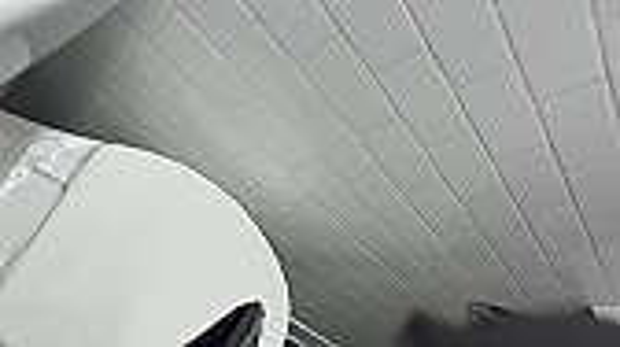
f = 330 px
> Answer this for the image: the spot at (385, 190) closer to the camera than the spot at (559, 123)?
No.
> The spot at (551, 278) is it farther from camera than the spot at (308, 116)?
Yes.
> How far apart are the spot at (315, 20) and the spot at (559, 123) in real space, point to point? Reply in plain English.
The distance is about 13.8 inches.
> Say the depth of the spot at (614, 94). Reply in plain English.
Approximately 15.6 inches.
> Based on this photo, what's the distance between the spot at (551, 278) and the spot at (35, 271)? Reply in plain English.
approx 34.0 inches
